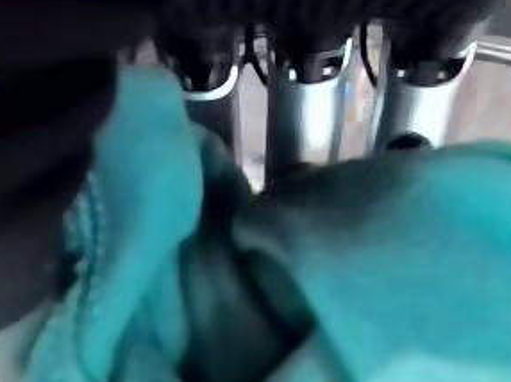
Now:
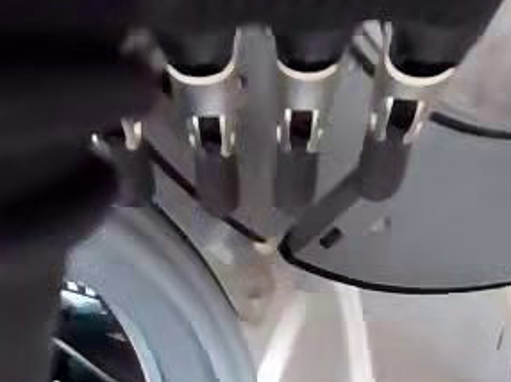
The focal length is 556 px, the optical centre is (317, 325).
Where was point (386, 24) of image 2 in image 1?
on the gripper
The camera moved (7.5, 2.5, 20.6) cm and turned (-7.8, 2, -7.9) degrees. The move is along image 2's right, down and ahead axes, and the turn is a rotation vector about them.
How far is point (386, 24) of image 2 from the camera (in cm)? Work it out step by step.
Same point in image 1: it moves with the camera, so can't triangulate
Depth by eye ≈ 6.4 cm
